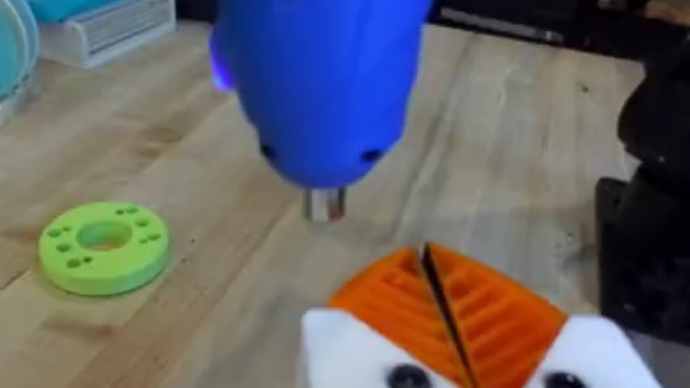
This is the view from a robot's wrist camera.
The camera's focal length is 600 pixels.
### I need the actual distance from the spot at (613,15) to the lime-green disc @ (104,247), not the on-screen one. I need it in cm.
It comes to 177.7 centimeters.

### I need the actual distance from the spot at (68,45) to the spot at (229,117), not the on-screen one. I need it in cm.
It comes to 22.6 centimeters.

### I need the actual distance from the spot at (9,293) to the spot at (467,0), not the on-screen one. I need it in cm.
It comes to 172.3 centimeters.

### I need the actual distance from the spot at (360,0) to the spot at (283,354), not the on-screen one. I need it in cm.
It comes to 29.2 centimeters.

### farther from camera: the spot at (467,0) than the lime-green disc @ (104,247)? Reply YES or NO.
YES

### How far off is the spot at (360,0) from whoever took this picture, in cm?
Estimated at 11.2 centimeters.

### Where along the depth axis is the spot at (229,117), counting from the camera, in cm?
Approximately 62.9 centimeters.

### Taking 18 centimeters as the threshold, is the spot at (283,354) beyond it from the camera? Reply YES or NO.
YES

